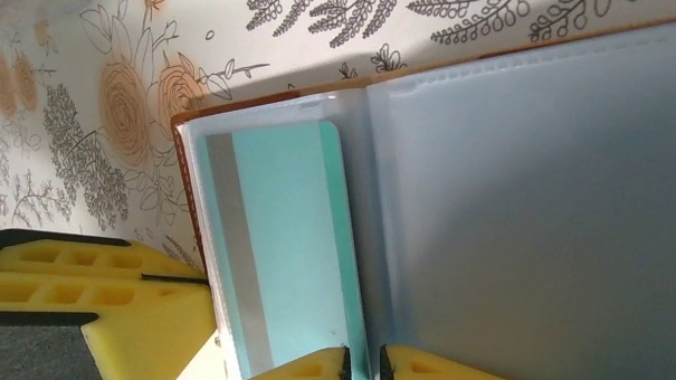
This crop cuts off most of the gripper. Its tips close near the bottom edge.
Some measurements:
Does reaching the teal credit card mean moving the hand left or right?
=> left
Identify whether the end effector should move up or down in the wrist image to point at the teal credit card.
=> up
